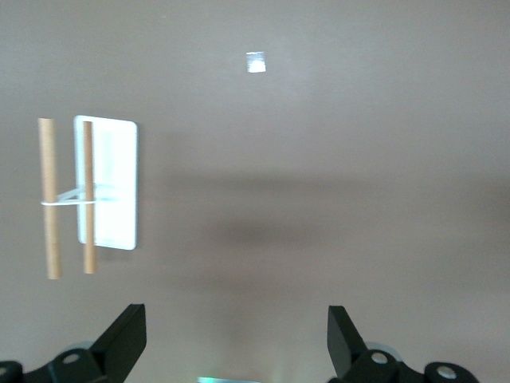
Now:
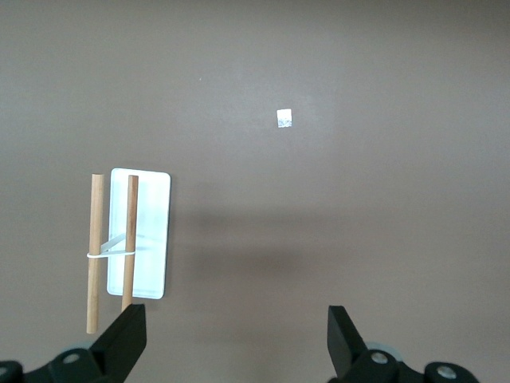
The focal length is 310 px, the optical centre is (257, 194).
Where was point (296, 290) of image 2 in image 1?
[267, 245]
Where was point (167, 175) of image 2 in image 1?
[133, 124]
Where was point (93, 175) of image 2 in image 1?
[41, 119]
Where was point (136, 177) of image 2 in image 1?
[90, 123]
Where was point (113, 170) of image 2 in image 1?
[76, 117]
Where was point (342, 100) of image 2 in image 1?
[320, 42]
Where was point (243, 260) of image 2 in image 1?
[213, 214]
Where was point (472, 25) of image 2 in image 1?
out of view
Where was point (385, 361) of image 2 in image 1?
on the gripper
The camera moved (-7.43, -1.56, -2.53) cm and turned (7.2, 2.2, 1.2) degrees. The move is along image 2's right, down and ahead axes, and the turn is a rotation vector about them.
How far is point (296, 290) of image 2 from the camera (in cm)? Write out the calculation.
Same point in image 1: (267, 245)
Lens distortion: small
Corrected for the turn = (267, 245) rotated by (-7.2, -2.2, -1.2) degrees = (257, 286)
Disparity in x = 257 − 296 = -39 px
Pixels from centre = 257 − 257 = 0 px
Depth = (focal length × move right − pixels from centre × move ahead) ÷ disparity = (310 × (-7.43) − 0 × (-2.53)) ÷ (-39) = (-2303.3 − 0) ÷ (-39) = -2303.3 ÷ (-39) = 59.1 cm
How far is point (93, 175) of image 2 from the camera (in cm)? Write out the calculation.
Same point in image 1: (41, 119)
Lens distortion: small
Corrected for the turn = (41, 119) rotated by (-7.2, -2.2, -1.2) degrees = (27, 162)
Disparity in x = 27 − 93 = -66 px
Pixels from centre = 27 − 257 = -230 px
Depth = (focal length × move right − pixels from centre × move ahead) ÷ disparity = (310 × (-7.43) − (-230) × (-2.53)) ÷ (-66) = (-2303.3 − 581.9) ÷ (-66) = -2885.2 ÷ (-66) = 43.7 cm
